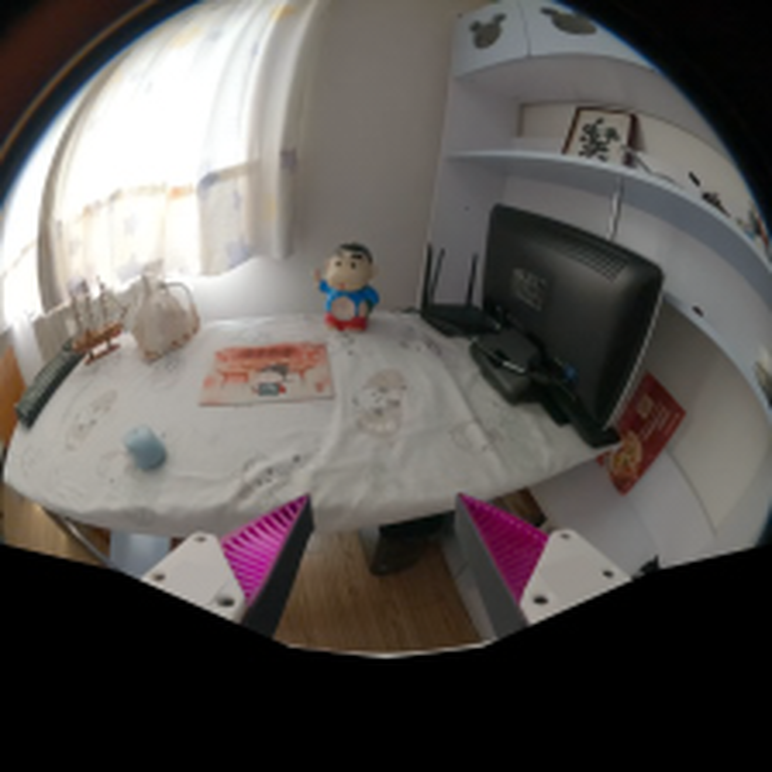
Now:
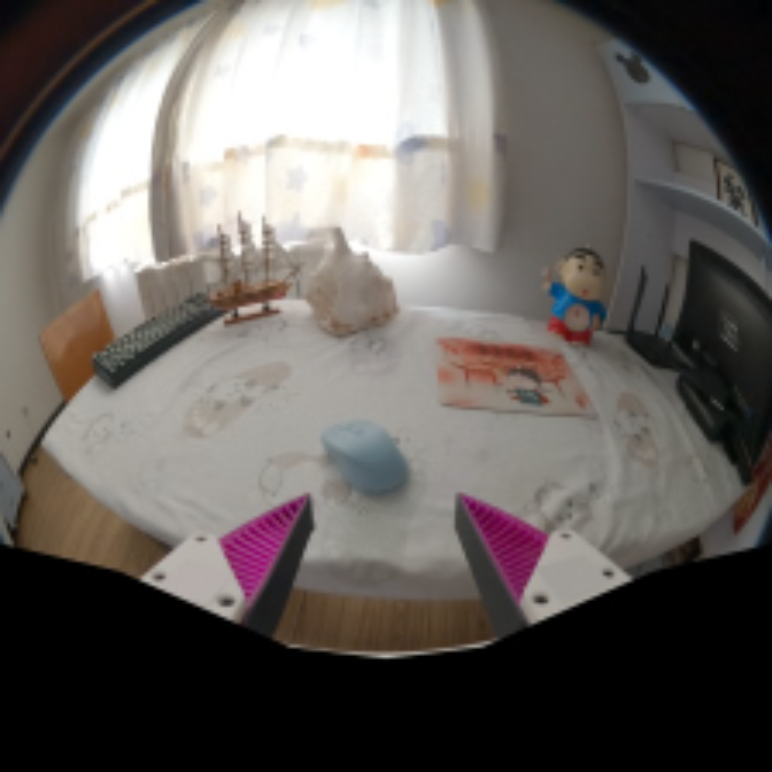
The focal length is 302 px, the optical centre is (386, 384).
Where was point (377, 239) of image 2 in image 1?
[188, 268]
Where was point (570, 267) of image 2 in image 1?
[331, 264]
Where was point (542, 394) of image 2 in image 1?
[282, 385]
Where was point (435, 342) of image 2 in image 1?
[213, 354]
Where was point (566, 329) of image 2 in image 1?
[337, 320]
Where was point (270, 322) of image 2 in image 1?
[111, 357]
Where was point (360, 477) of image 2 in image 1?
[138, 460]
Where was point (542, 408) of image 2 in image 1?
[278, 397]
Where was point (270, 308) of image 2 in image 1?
[112, 345]
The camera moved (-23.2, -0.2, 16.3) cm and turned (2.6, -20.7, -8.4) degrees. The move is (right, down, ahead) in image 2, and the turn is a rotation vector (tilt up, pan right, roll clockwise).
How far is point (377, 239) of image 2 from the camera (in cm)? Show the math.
Same point in image 1: (188, 268)
Lens distortion: too large to triangulate
Estimated depth ≈ 74.4 cm
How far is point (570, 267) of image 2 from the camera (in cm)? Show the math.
Same point in image 1: (331, 264)
Lens distortion: too large to triangulate
Estimated depth ≈ 50.9 cm
